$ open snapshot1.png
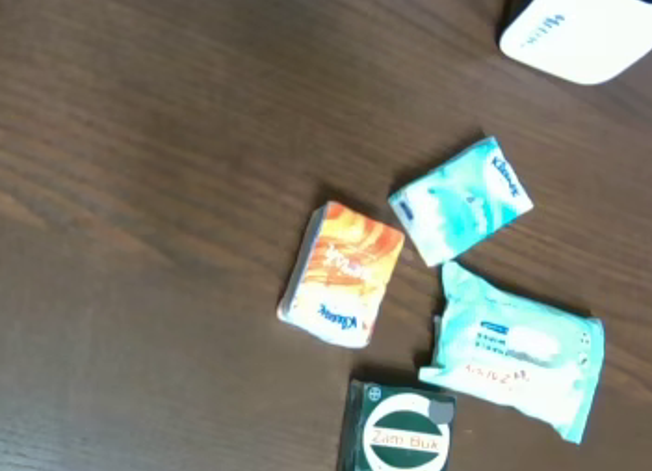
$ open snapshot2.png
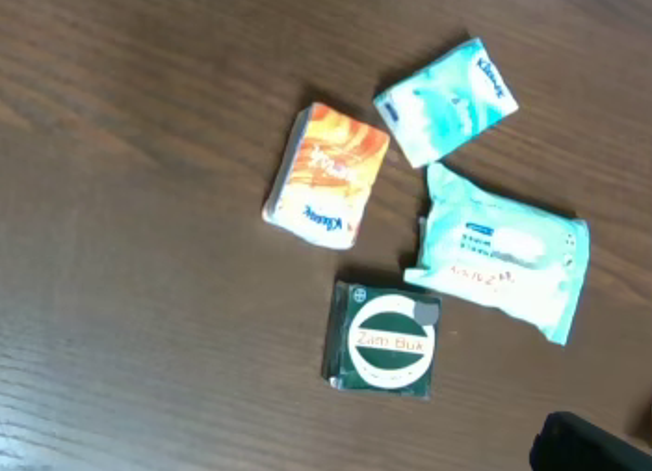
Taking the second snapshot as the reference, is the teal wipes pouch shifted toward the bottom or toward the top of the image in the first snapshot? toward the bottom
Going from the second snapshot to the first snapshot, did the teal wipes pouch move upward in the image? no
